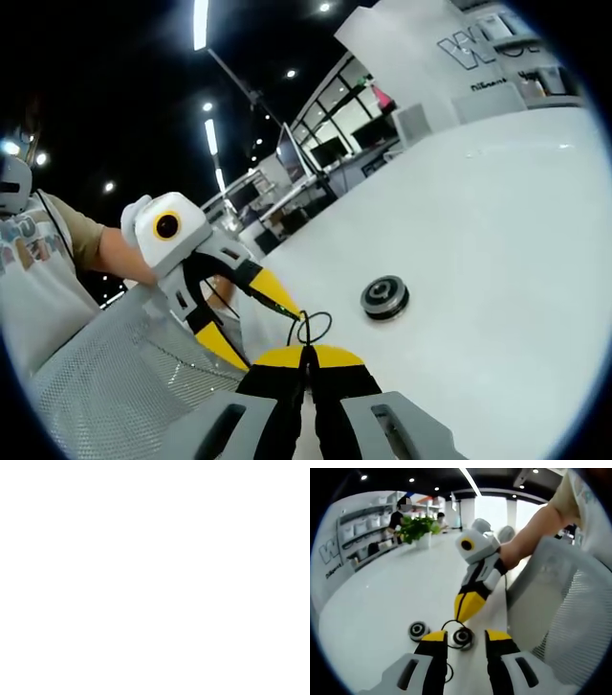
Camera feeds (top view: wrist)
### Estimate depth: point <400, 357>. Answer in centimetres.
~11.8 cm

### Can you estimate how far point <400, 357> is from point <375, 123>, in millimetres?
~3079 mm

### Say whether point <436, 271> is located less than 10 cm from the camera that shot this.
no

